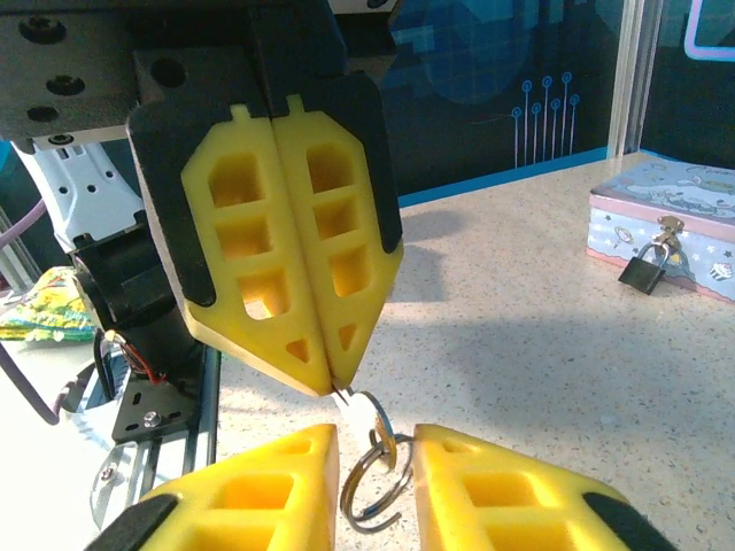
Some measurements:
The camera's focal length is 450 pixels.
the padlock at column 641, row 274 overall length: 5.1 cm
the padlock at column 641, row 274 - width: 2.9 cm
